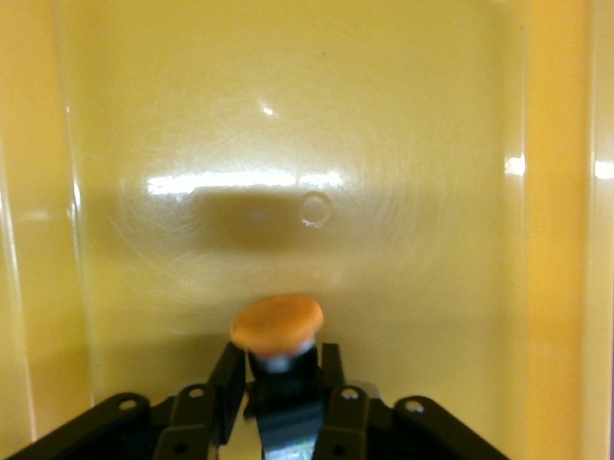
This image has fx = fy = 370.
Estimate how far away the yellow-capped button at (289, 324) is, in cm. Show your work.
Physical size ≈ 3.8 cm
Opposite edges: (231, 329), (322, 322)
Apparent size = sqrt((322 - 231)^2 + (329 - 322)^2) = 91 px
Distance from the camera = focal length * physical size / apparent size = 370 * 3.8 / 91 = 15.5 cm
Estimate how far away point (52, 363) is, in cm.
15.4
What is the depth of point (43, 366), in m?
0.151
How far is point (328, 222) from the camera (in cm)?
17.9
